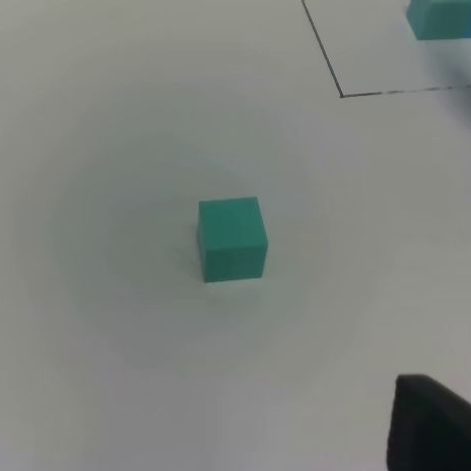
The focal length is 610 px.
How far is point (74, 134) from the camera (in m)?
0.508
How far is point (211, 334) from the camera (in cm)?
40.2
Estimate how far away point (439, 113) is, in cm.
52.0
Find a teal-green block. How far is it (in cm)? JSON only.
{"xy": [434, 19], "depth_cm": 56.9}
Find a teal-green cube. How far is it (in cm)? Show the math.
Position in the image: (232, 239)
Endpoints: (229, 198), (236, 279)
Apparent span = sqrt((236 - 229)**2 + (279 - 198)**2) = 81 px
Real span ~ 5.6 cm
Distance = focal length * real span / apparent span = 610 * 5.6 / 81 = 42.2 cm
